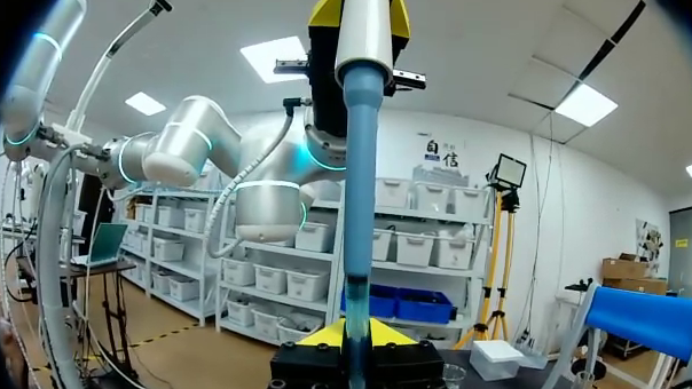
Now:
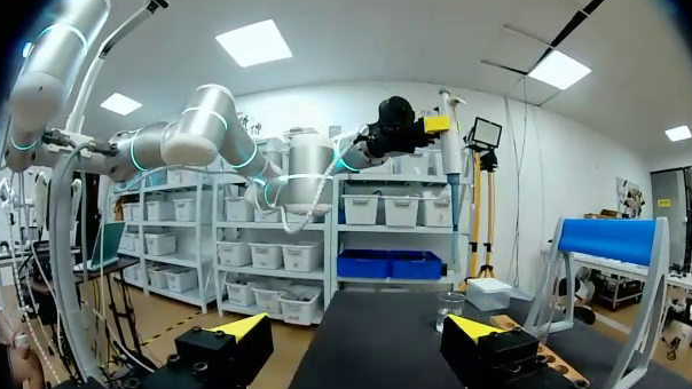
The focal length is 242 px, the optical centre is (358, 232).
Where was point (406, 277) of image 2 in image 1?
[412, 318]
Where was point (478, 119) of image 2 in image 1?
[502, 156]
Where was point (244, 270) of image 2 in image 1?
[246, 290]
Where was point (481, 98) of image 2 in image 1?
[507, 134]
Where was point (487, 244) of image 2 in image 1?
[501, 289]
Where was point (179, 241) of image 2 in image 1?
[187, 250]
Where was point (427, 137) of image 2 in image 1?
moved
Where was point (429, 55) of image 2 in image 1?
[455, 85]
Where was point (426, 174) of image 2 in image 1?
[444, 212]
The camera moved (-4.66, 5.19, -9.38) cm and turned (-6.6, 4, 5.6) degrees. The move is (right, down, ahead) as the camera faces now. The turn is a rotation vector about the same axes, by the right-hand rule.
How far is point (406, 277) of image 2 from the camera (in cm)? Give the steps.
In image 1: (412, 318)
Lens distortion: small
Without the rotation = (412, 318) rotated by (6.6, -4, -5.6) degrees = (399, 282)
Disparity in x = 399 - 406 = -7 px, too small to triangulate
Depth by eye ≈ 187.0 cm
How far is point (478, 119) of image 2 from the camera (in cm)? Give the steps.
In image 1: (502, 156)
Lens distortion: too large to triangulate
Depth by eye ≈ 153.1 cm
